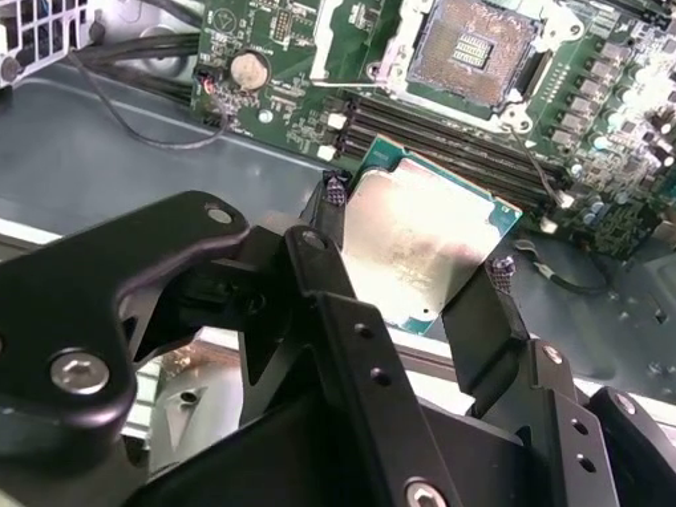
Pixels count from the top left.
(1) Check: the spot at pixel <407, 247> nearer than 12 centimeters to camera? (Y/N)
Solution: N
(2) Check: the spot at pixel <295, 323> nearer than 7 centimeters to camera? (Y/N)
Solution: N
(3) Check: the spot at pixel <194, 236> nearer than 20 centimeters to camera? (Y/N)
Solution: Y
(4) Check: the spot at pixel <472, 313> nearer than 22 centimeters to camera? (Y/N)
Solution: Y
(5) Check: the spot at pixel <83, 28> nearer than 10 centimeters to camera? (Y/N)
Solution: N
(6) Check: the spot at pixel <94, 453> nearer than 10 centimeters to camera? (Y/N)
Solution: Y
